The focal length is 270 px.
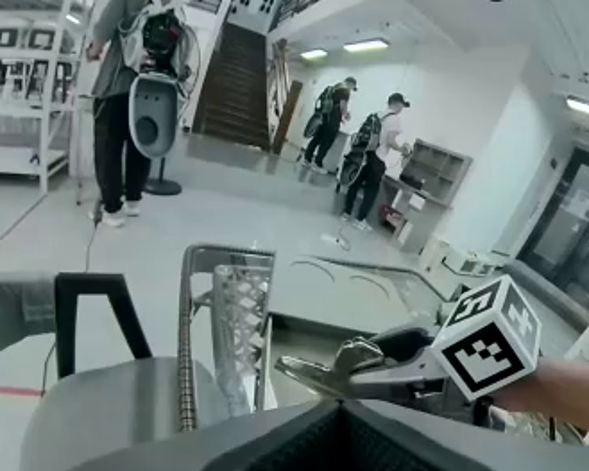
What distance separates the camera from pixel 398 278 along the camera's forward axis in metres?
0.67

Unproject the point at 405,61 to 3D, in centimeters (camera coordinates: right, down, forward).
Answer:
(162.1, -274.7, 364.1)

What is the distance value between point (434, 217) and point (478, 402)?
3058mm

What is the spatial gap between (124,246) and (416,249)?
9.472 ft

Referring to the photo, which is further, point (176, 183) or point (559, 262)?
point (559, 262)

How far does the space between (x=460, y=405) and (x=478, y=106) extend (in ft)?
11.49

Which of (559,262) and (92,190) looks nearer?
(92,190)

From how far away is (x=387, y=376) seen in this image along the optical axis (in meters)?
0.24

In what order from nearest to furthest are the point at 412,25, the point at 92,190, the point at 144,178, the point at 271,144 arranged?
the point at 144,178 → the point at 92,190 → the point at 412,25 → the point at 271,144

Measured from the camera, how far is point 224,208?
2.49 metres

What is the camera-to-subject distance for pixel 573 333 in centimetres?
242.0

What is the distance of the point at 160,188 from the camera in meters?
2.38

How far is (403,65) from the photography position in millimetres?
3662

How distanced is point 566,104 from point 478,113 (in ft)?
5.44

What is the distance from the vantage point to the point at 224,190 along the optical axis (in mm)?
2873

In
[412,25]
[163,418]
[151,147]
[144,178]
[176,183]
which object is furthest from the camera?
[412,25]

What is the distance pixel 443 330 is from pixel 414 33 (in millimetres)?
4580

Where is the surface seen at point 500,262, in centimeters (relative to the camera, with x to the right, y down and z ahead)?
(341.7, 38.7, 371.5)

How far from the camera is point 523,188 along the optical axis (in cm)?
305.4

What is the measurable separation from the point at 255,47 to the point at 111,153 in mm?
5659

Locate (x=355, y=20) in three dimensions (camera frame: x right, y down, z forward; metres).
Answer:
(0.802, -3.272, 3.494)

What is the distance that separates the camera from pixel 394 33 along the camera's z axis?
3.52 metres

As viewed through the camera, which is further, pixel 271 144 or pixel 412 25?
pixel 271 144
